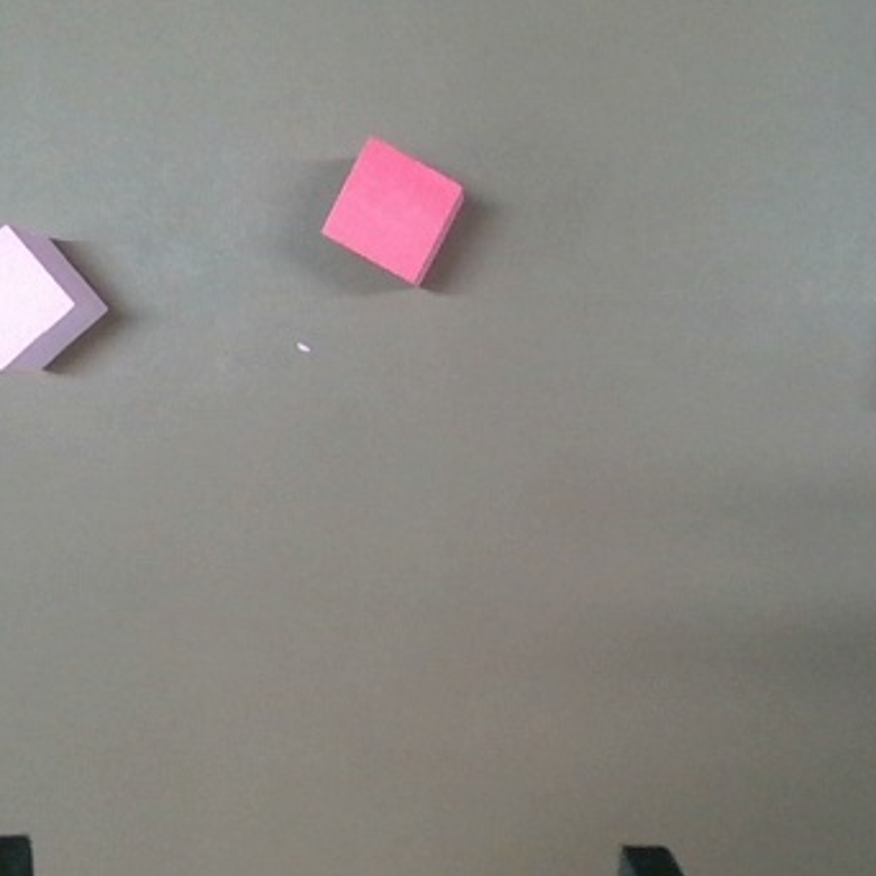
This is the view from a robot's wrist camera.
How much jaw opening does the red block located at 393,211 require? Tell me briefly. The red block located at 393,211 is approximately 0.063 m in width.
